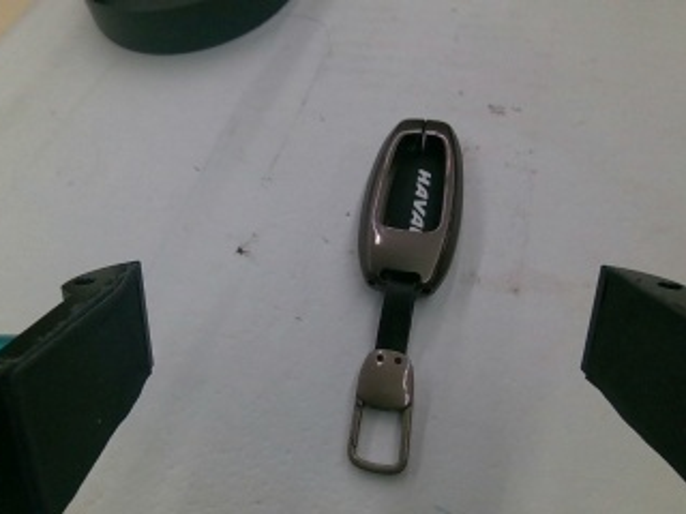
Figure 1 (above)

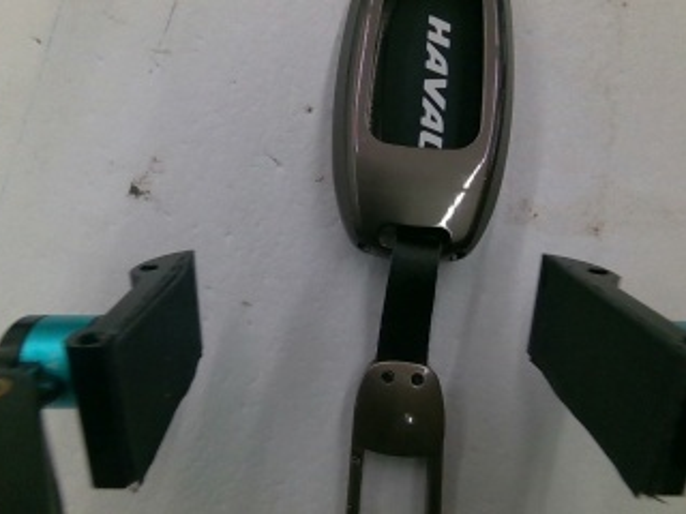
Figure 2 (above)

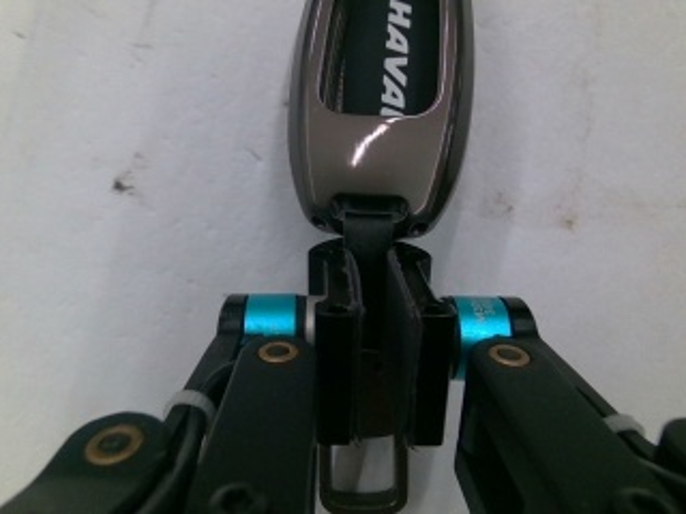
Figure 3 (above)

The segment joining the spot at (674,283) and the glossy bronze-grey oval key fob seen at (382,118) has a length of 8.8 cm.
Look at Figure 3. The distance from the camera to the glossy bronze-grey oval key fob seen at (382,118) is 8.7 cm.
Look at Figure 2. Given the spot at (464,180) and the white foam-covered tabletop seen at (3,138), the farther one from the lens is the white foam-covered tabletop seen at (3,138).
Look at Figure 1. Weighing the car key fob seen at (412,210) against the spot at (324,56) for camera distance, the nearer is the car key fob seen at (412,210).
